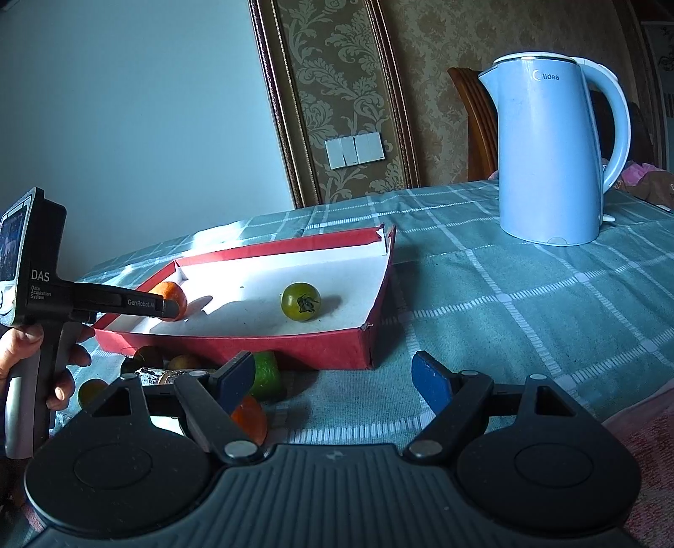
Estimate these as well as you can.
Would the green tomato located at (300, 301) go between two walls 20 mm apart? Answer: No.
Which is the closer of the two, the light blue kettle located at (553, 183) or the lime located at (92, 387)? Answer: The lime.
